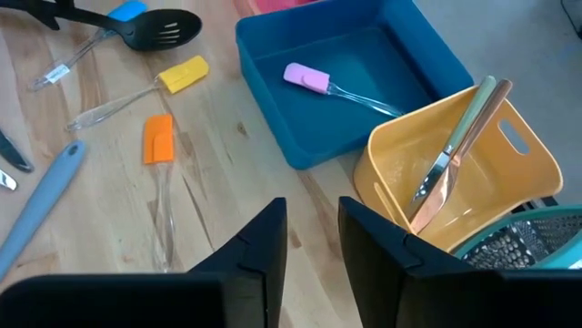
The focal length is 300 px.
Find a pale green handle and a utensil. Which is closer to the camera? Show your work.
Pale green handle: at (487, 85), depth ≈ 33.6 cm
Utensil: at (53, 183), depth ≈ 29.1 cm
Compare the depths: 29.1 < 33.6
Answer: utensil
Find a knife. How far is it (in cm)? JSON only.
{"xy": [16, 158], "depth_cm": 30.0}
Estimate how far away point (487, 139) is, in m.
0.375
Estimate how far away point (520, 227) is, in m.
0.326
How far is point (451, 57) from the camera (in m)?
0.379
